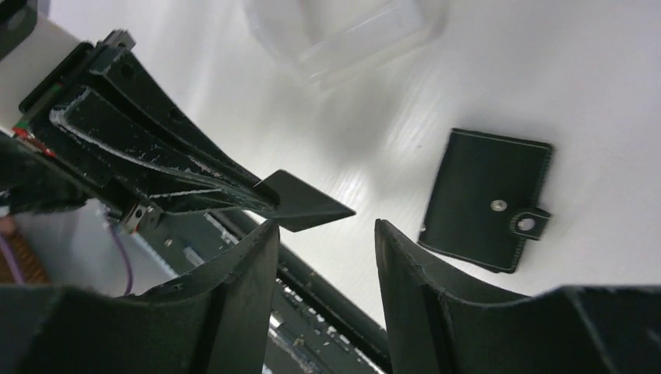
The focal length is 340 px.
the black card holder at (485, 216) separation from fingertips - 169 mm
